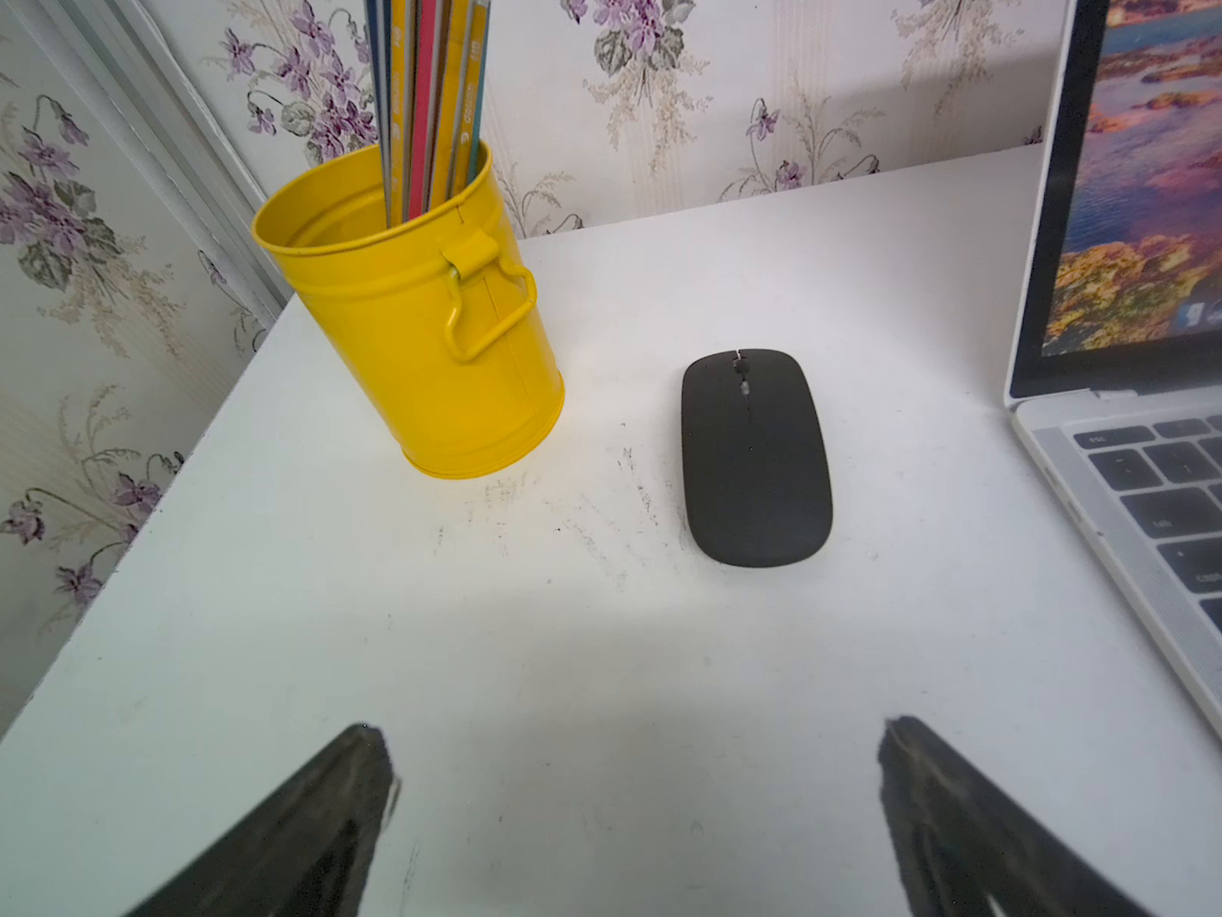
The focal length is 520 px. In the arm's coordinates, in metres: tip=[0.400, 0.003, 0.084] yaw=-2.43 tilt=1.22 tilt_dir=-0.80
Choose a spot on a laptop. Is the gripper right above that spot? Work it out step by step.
Laptop: at (1191, 390)
Where the gripper would land: (680, 823)
Error right in the image ≈ 0.211 m
Error up in the image ≈ 0.125 m
Image right, in the arm's axes = (cos(yaw), sin(yaw)) = (cos(-2.43), sin(-2.43)) = (-0.757, -0.653)
Image up, in the arm's axes = (-sin(yaw), cos(yaw)) = (0.653, -0.757)
Move = error right * image right + error up * image up = 0.211 * (-0.757, -0.653) + 0.125 * (0.653, -0.757) = (-0.078, -0.232) m
New position = tip + move = (0.400, 0.003) + (-0.078, -0.232) = (0.322, -0.229) m
Length of the move = sqrt((-0.078)^2 + (-0.232)^2) = 0.245 m
Lined up (within 0.02 m)? 0.245 >= 0.02, so no
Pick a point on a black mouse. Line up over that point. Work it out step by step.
Black mouse: at (758, 485)
Where the gripper would land: (680, 823)
Error right in the image ≈ 0.038 m
Error up in the image ≈ 0.098 m
Image right, in the arm's axes = (cos(yaw), sin(yaw)) = (cos(-2.43), sin(-2.43)) = (-0.757, -0.653)
Image up, in the arm's axes = (-sin(yaw), cos(yaw)) = (0.653, -0.757)
Move = error right * image right + error up * image up = 0.038 * (-0.757, -0.653) + 0.098 * (0.653, -0.757) = (0.035, -0.099) m
New position = tip + move = (0.400, 0.003) + (0.035, -0.099) = (0.435, -0.096) m
Length of the move = sqrt(0.035^2 + (-0.099)^2) = 0.105 m
Lined up before the move (within 0.02 m)? 0.105 >= 0.02, so no
